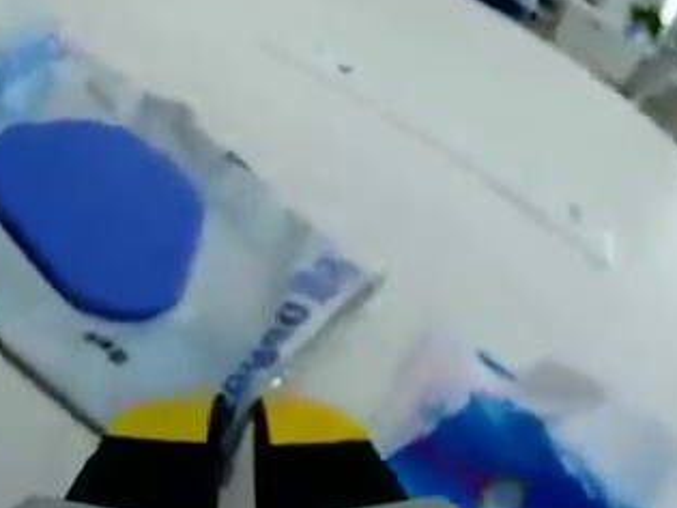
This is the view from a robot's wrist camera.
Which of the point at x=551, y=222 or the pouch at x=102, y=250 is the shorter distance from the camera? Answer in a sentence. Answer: When the point at x=551, y=222 and the pouch at x=102, y=250 are compared by distance to the camera, the closer is the pouch at x=102, y=250.
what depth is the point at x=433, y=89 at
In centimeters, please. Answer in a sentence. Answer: The point at x=433, y=89 has a depth from the camera of 34.7 centimetres.
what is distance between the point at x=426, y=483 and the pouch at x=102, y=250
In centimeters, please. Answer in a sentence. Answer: In the real scene, the point at x=426, y=483 and the pouch at x=102, y=250 are separated by 13.0 centimetres, point to point.
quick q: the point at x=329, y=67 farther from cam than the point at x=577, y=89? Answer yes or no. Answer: No
